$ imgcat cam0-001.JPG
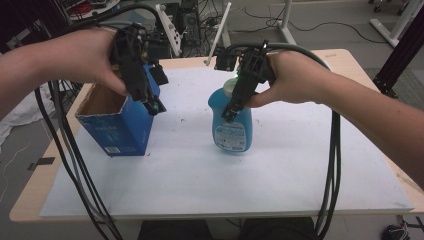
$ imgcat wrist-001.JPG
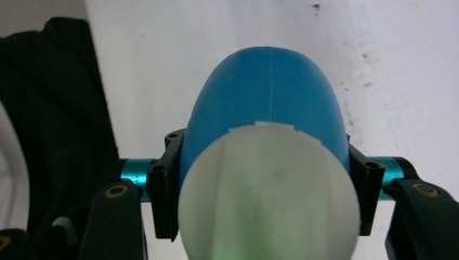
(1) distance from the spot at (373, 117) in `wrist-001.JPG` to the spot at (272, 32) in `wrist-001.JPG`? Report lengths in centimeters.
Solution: approx. 14.4 centimeters
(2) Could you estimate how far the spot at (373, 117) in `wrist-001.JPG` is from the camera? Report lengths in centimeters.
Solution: approx. 25.4 centimeters
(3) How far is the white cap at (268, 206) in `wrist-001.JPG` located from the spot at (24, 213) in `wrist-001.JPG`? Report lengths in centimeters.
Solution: approx. 31.9 centimeters
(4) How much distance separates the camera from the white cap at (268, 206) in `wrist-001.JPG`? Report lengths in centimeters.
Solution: approx. 5.4 centimeters
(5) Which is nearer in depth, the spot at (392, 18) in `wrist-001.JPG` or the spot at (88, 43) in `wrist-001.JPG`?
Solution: the spot at (392, 18) in `wrist-001.JPG`
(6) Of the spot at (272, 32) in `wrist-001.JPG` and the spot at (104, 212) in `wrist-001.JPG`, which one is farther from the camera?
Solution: the spot at (272, 32) in `wrist-001.JPG`
